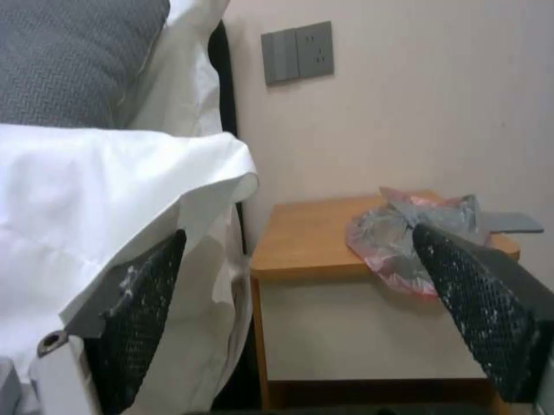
Question: What's the range from the camera to the garbage bag at (x=399, y=242)?
Answer: approx. 43.7 cm

Question: between the point at (x=510, y=144) and the table at (x=300, y=242) which is further from camera
Answer: the point at (x=510, y=144)

Question: nearer the camera? the point at (x=283, y=140) or the point at (x=415, y=41)
Answer: the point at (x=415, y=41)

